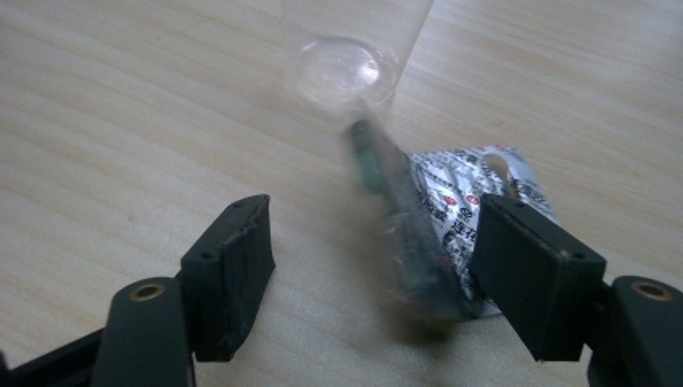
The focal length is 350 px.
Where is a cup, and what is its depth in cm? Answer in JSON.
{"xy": [351, 36], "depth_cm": 16.7}
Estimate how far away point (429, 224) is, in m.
0.091
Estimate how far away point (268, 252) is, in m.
0.094
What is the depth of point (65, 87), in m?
0.130
